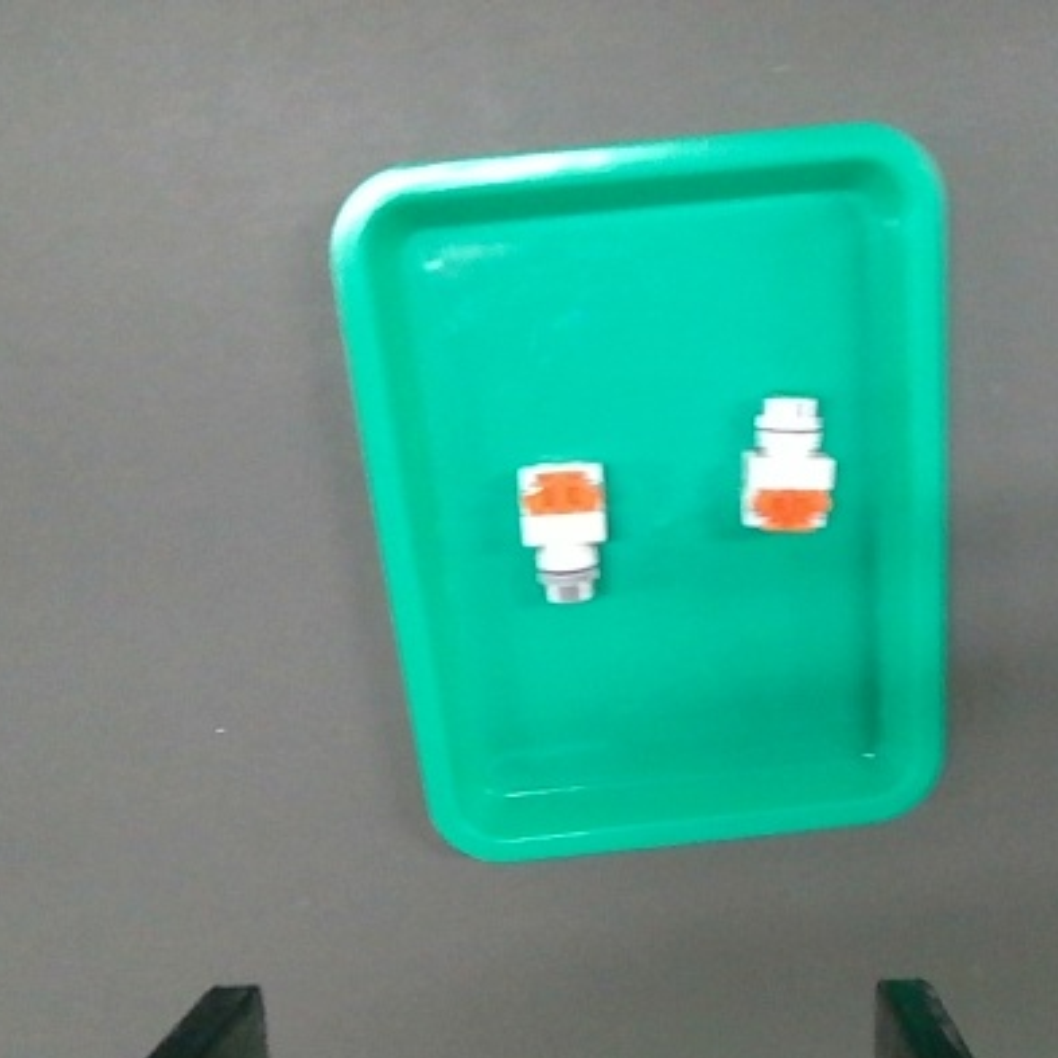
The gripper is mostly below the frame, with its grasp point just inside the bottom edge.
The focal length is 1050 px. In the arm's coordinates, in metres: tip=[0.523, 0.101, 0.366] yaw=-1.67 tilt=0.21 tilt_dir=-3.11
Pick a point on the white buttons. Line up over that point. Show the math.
White buttons: at (555, 529)
Spot straight below the gripper: (596, 570)
Gap right in the image: about -0.018 m
Gap up in the image: about 0.022 m
Image right, in the arm's axes = (cos(yaw), sin(yaw)) = (cos(-1.67), sin(-1.67)) = (-0.099, -0.995)
Image up, in the arm's axes = (-sin(yaw), cos(yaw)) = (0.995, -0.099)
Move = gap right * image right + gap up * image up = -0.018 * (-0.099, -0.995) + 0.022 * (0.995, -0.099) = (0.024, 0.016) m
New position = tip + move = (0.523, 0.101) + (0.024, 0.016) = (0.547, 0.117) m
Distance to move = sqrt(0.024^2 + 0.016^2) = 0.029 m
Already lined up (within 0.02 m)? 0.029 >= 0.02, so no
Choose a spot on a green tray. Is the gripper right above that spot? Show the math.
Green tray: at (660, 725)
Spot straight below the gripper: (596, 570)
Gap right in the image: about 0.031 m
Gap up in the image: about -0.089 m
Image right, in the arm's axes = (cos(yaw), sin(yaw)) = (cos(-1.67), sin(-1.67)) = (-0.099, -0.995)
Image up, in the arm's axes = (-sin(yaw), cos(yaw)) = (0.995, -0.099)
Move = gap right * image right + gap up * image up = 0.031 * (-0.099, -0.995) + (-0.089) * (0.995, -0.099) = (-0.092, -0.022) m
New position = tip + move = (0.523, 0.101) + (-0.092, -0.022) = (0.431, 0.079) m
Distance to move = sqrt((-0.092)^2 + (-0.022)^2) = 0.095 m
Lined up (within 0.02 m)? 0.095 >= 0.02, so no
